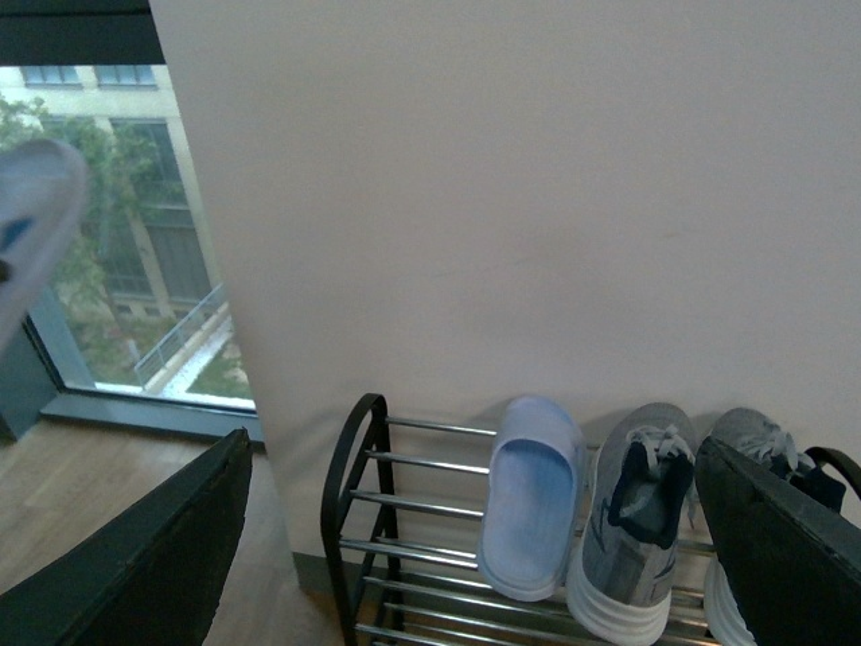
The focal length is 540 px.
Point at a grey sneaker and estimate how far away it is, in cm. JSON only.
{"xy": [623, 564], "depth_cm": 39.0}
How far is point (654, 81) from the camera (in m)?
0.44
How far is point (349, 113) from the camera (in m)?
0.50
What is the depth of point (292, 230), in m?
0.58
